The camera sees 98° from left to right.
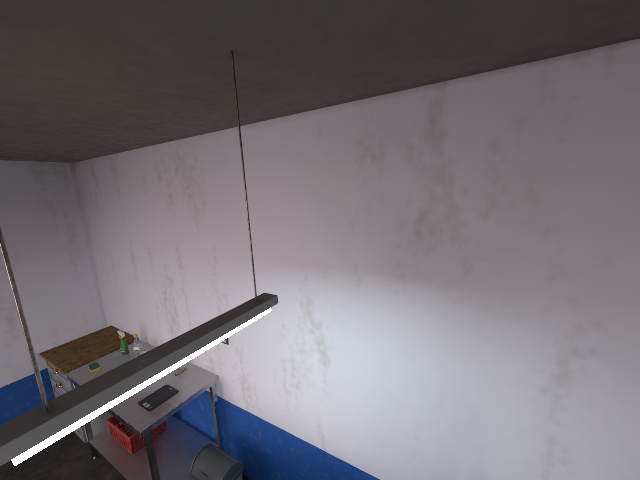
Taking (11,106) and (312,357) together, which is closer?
(11,106)

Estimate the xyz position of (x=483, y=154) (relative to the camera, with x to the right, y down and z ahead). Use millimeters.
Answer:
(614, -321, 1047)

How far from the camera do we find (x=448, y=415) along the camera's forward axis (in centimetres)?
130.9

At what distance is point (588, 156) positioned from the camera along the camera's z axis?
2.958 ft

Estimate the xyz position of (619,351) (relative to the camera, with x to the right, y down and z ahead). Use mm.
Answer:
(1023, 381, 952)

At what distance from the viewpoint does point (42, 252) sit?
2.742 metres

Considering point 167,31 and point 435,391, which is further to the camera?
point 435,391

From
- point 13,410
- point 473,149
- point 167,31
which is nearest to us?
point 167,31

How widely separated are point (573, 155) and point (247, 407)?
7.896 ft

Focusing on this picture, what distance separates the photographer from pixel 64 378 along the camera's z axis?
248.8cm

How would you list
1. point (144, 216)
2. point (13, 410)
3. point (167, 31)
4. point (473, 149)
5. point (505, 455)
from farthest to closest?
1. point (13, 410)
2. point (144, 216)
3. point (505, 455)
4. point (473, 149)
5. point (167, 31)

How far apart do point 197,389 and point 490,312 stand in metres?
2.051

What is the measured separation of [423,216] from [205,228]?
1483 millimetres

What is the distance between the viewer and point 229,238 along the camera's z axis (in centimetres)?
187.0

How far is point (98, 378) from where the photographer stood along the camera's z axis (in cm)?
54.8

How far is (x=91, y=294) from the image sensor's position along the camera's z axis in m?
3.102

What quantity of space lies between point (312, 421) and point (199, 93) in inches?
75.32

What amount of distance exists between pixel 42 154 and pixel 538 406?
3618mm

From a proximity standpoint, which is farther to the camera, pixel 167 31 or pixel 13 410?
pixel 13 410

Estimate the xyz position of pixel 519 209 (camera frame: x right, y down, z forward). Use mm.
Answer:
(731, -112, 1022)

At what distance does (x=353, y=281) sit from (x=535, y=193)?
2.738ft

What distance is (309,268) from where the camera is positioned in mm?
1570

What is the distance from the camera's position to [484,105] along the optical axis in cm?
101.8
